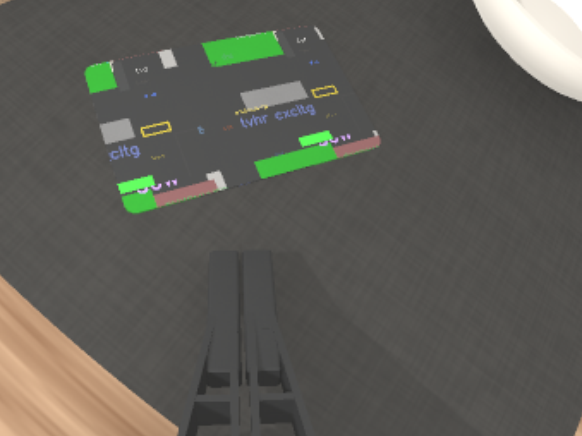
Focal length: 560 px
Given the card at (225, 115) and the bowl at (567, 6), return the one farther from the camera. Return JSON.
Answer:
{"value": "bowl"}
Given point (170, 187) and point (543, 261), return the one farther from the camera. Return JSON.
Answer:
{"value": "point (543, 261)"}
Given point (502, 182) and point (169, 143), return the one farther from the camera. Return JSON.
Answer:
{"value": "point (502, 182)"}
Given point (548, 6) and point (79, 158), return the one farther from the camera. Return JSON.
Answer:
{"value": "point (548, 6)"}
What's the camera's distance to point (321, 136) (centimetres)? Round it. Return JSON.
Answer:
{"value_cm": 18}
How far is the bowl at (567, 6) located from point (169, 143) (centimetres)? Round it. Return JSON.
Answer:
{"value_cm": 21}
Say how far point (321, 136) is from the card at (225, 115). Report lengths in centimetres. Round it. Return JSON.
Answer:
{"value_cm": 3}
